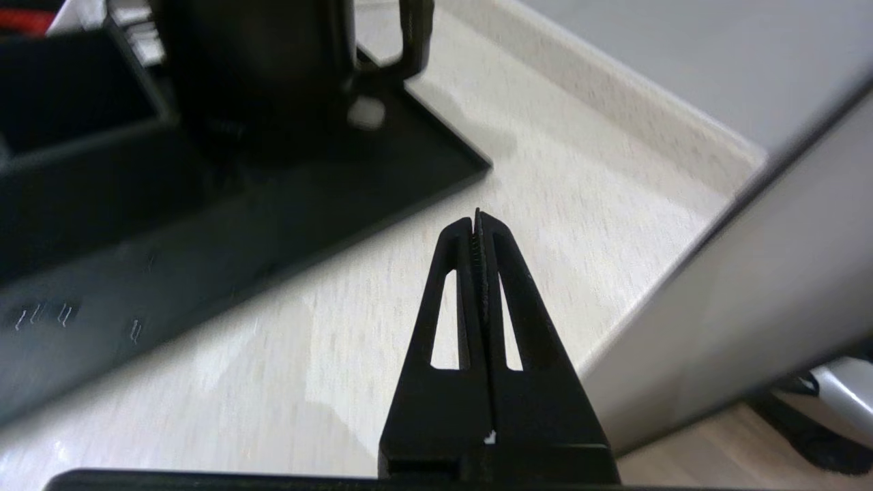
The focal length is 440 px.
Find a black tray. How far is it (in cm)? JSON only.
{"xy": [155, 258], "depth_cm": 26.8}
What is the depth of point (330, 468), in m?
0.220
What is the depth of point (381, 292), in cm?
28.3
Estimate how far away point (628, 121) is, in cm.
41.3
